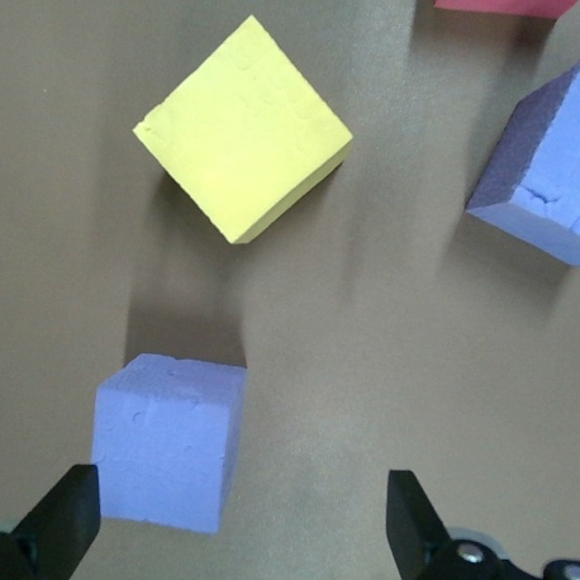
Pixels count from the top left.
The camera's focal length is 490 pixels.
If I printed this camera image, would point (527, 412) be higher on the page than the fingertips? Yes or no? Yes
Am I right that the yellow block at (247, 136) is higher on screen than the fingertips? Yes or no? Yes
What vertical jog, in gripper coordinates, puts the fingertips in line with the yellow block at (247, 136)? 12.6 cm up
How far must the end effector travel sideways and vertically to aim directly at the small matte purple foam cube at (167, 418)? 3.5 cm to the left, 1.2 cm up
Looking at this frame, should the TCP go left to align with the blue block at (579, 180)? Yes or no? No
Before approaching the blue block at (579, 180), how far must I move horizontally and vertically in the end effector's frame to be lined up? 12.5 cm to the right, 10.9 cm up
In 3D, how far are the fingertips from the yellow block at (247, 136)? About 13.1 cm
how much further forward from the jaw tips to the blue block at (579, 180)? About 3.0 cm
